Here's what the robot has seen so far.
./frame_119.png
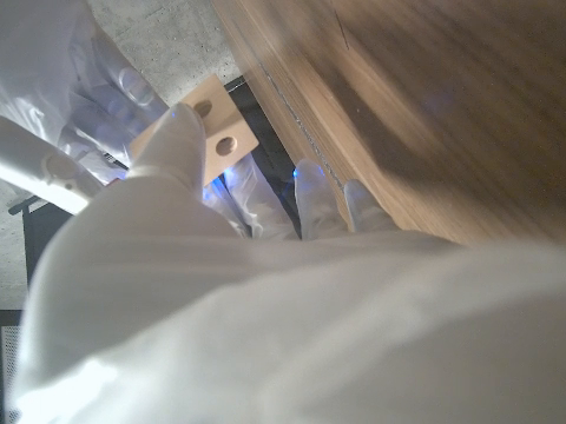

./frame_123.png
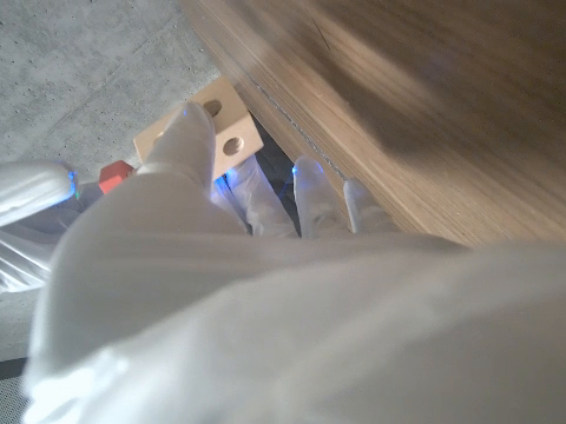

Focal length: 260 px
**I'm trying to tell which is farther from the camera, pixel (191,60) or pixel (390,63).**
pixel (191,60)

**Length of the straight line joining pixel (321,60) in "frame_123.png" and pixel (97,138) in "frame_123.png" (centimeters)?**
76.8 cm

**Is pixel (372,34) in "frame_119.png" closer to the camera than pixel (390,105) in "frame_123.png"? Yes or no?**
yes

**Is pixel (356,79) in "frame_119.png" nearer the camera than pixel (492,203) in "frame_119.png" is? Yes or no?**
no

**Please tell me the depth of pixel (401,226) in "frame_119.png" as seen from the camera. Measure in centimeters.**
21.3 cm

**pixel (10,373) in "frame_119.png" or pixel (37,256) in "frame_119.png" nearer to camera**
pixel (37,256) in "frame_119.png"

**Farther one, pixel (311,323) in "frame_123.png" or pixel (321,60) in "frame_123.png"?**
pixel (321,60) in "frame_123.png"

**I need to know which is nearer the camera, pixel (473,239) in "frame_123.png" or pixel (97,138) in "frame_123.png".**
pixel (473,239) in "frame_123.png"

